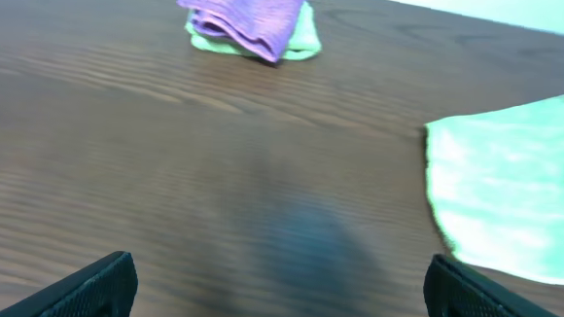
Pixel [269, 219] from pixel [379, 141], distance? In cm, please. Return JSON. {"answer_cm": 14.3}
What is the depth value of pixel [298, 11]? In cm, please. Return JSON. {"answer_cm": 37.3}
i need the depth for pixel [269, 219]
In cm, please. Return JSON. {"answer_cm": 24.0}
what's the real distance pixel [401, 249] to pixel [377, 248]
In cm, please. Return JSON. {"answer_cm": 1.9}
